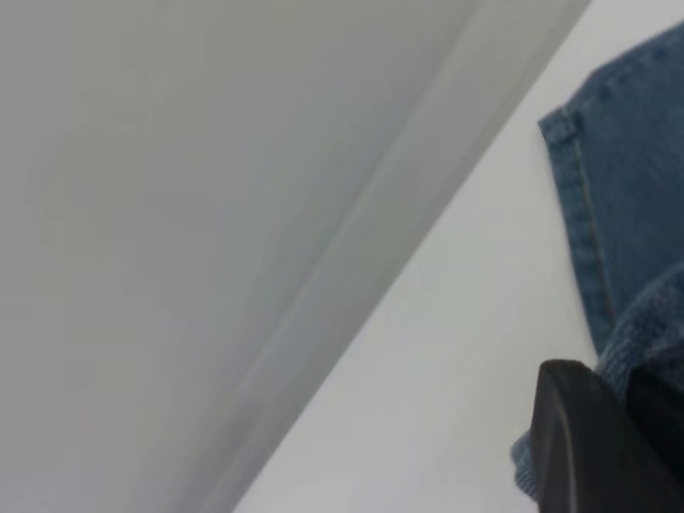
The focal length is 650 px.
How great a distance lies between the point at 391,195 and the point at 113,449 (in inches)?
11.53

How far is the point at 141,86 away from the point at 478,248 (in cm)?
23.0

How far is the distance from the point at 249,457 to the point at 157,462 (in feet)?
0.270

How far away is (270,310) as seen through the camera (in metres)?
0.522

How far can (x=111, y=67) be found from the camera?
372 mm

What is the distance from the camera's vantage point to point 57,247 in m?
0.408

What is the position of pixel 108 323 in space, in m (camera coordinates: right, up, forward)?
(-0.166, -0.041, 0.455)

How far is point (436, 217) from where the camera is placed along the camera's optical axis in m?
0.469

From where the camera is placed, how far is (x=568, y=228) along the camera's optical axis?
387 mm

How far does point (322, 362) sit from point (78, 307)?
18.1 cm

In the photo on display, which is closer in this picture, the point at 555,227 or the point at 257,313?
the point at 555,227

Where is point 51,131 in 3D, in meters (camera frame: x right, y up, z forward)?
(-0.168, 0.075, 0.373)

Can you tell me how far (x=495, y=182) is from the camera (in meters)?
0.435

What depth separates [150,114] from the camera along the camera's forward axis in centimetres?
39.6

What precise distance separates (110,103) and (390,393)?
0.251 metres

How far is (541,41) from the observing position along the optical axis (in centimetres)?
45.2

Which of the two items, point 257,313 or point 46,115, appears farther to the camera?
point 257,313

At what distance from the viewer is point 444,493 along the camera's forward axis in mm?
387

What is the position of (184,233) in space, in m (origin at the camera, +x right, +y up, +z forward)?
(-0.113, 0.021, 0.449)

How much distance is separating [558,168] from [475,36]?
0.452 ft
